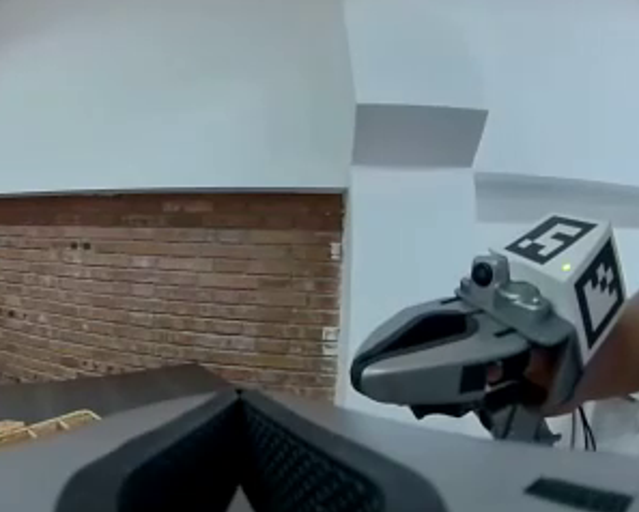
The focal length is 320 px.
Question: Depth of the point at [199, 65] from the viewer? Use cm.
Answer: 106.8 centimeters.

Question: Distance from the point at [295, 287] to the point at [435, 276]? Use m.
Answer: 0.491 meters.

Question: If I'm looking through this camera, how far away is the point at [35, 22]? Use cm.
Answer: 99.9 centimeters.

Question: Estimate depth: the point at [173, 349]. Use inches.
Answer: 47.0 inches.

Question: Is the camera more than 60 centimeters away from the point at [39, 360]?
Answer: Yep.

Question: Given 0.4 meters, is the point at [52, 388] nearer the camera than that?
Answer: Nope.

